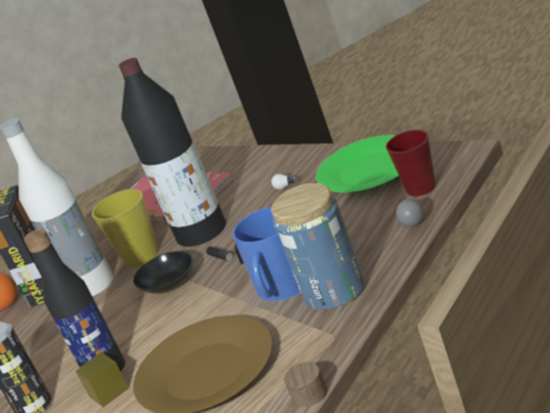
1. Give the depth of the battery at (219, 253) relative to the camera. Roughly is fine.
around 5 ft
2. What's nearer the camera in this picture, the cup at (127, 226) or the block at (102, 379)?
the block
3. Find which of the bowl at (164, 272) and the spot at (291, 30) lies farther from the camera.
the spot at (291, 30)
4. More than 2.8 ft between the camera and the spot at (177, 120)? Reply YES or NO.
YES
